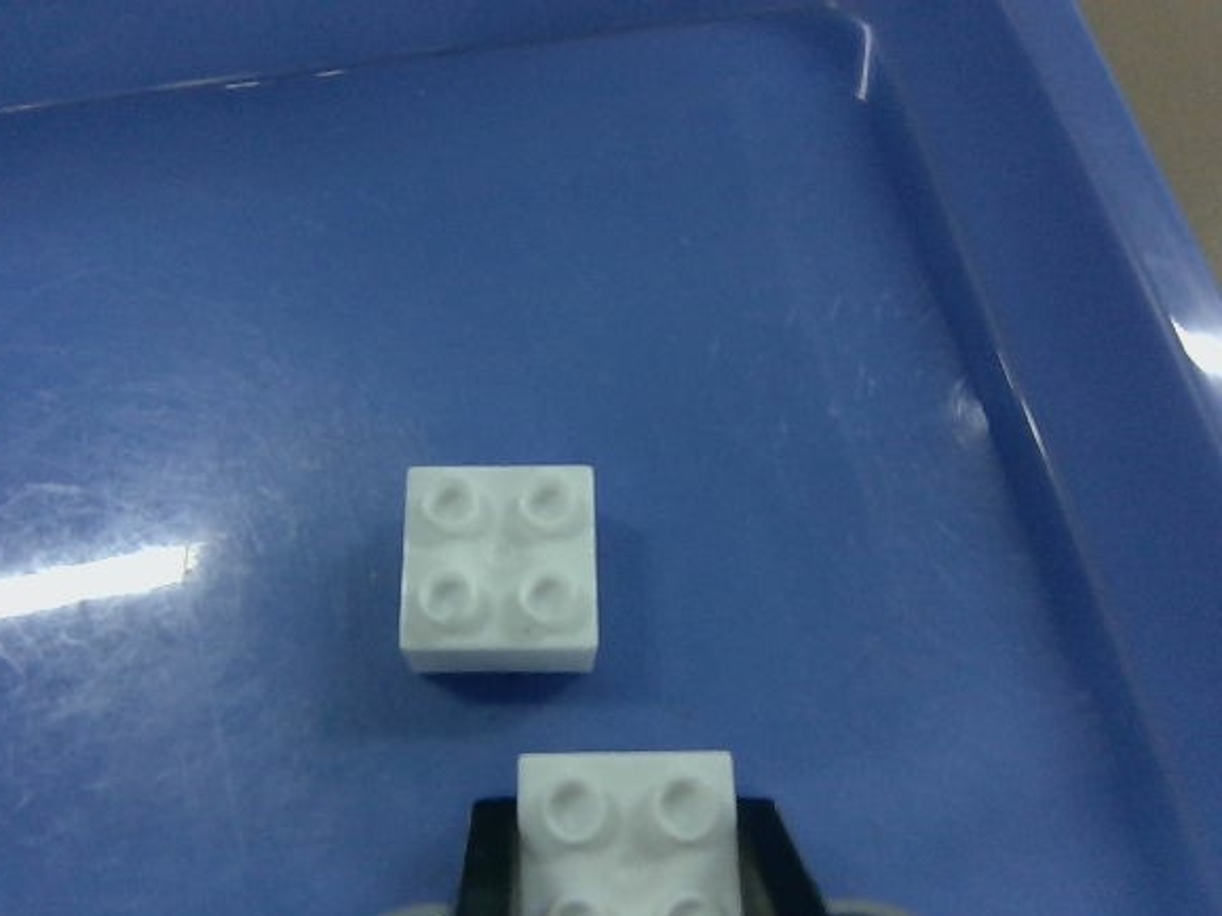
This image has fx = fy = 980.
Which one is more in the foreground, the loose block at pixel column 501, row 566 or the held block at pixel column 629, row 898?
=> The held block
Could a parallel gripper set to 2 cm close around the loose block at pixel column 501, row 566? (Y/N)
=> N
